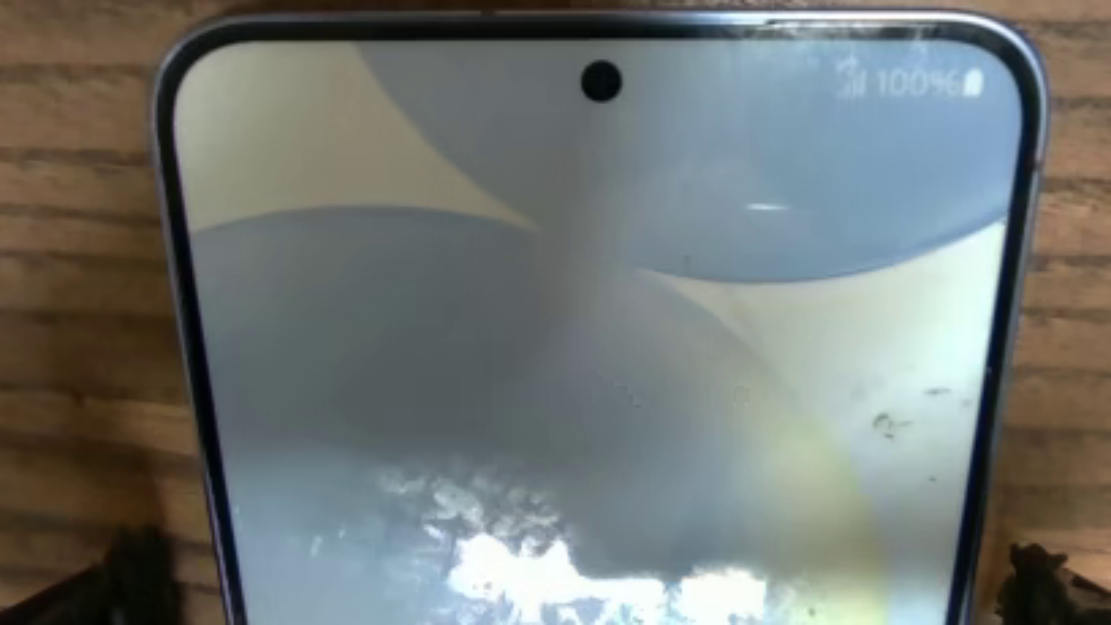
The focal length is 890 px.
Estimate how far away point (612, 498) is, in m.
0.093
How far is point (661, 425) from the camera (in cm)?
9.0
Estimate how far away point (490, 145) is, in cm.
8.1
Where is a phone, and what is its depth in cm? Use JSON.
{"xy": [598, 251], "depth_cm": 8.4}
